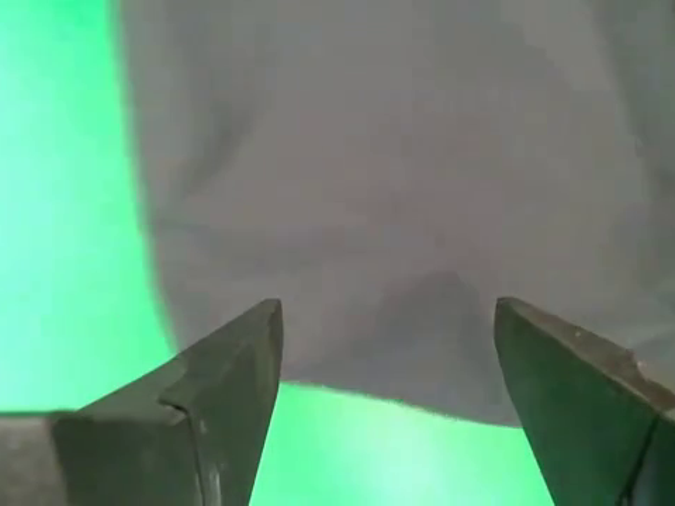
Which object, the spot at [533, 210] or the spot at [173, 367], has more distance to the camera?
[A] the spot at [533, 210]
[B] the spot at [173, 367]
A
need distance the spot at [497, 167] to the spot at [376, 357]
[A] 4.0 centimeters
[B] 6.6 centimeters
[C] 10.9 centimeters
C
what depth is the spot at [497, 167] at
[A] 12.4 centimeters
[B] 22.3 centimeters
B
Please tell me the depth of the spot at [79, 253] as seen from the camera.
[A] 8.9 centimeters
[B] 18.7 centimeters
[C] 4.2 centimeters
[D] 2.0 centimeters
B
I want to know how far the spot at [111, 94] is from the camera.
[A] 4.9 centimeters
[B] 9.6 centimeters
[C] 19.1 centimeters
C
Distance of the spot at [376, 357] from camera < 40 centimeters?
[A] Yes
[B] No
A
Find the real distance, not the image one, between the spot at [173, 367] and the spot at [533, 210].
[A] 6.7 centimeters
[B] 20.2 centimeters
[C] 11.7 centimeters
B
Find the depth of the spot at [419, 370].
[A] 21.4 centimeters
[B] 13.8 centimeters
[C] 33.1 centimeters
A
